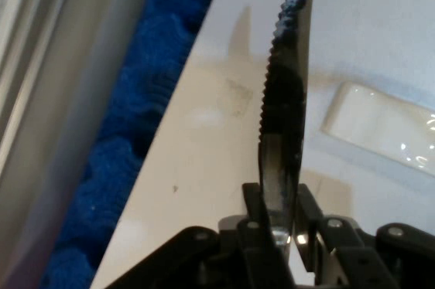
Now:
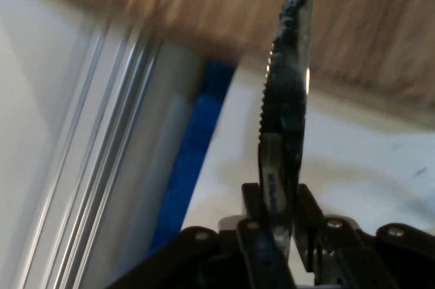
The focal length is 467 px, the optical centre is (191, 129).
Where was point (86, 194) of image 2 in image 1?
[6, 56]
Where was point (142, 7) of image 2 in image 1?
out of view
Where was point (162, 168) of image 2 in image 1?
[117, 41]
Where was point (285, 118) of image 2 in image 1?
moved
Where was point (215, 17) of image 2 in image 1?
out of view
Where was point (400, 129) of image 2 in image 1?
out of view
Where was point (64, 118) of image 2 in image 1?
out of view
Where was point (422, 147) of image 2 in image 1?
out of view
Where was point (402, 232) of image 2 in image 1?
on the gripper
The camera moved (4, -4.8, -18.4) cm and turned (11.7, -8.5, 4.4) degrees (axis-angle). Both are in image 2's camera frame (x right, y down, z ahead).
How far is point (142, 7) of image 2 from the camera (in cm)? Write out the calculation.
In image 1: out of view, so can't triangulate
Estimated depth: about 33.7 cm
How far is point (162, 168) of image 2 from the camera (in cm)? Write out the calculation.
In image 1: (117, 41)
Lens distortion: small
Without the rotation = (117, 41) rotated by (-11.7, 8.5, -4.4) degrees = (185, 141)
Parallax in y = 141 - 168 = -27 px
Pixels from centre = 141 - 129 = 12 px
Depth = (focal length * move down - pixels from centre * move ahead) / parallax = (467 * (-4.8) - 12 * (-18.4)) / (-27) = (-2241.6 - (-220.8)) / (-27) = -2020.8 / (-27) = 74.8 cm
